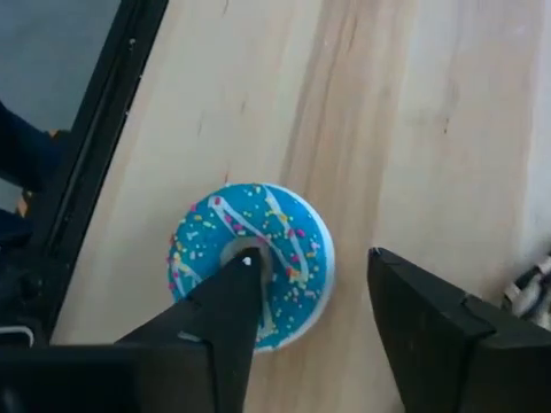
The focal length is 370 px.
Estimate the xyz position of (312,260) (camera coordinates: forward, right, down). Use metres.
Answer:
(0.097, 0.010, 0.014)

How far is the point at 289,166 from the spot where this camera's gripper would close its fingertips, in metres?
0.035

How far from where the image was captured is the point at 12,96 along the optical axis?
0.138 metres

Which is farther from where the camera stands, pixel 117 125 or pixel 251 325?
pixel 117 125

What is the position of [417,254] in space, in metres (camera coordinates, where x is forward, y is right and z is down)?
(0.110, 0.042, 0.014)

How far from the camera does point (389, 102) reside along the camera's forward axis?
0.122m

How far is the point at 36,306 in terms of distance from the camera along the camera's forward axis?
11.8 centimetres

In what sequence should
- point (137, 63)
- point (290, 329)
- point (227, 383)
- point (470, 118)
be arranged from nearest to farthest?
point (227, 383) < point (290, 329) < point (470, 118) < point (137, 63)

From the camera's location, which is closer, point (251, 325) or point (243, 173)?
point (251, 325)

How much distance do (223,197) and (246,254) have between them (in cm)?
1.7

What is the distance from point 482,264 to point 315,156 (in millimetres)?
60

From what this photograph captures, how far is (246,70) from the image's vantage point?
0.132m

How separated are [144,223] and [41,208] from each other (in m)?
0.035

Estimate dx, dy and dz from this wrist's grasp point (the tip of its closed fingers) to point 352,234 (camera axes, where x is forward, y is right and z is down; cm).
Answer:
(0.5, 1.0, -1.0)

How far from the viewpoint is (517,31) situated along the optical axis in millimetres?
122

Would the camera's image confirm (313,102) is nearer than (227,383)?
No

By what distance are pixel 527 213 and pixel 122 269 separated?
127mm

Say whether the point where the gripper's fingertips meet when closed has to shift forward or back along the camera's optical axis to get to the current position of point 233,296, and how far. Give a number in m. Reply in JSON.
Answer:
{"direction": "back", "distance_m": 0.034}

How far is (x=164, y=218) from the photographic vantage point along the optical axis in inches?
4.87

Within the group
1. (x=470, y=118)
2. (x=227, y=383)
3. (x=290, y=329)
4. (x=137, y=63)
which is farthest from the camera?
(x=137, y=63)

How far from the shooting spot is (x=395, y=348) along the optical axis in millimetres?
87

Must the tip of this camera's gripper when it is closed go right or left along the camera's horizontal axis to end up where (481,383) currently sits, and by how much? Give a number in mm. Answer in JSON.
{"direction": "right", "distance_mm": 18}

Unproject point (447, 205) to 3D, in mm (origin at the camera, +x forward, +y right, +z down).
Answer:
(112, 52, 0)

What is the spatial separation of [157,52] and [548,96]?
0.135 m

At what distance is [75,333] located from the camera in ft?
0.390

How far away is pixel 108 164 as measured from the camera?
0.132m

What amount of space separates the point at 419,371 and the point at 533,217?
0.065 metres
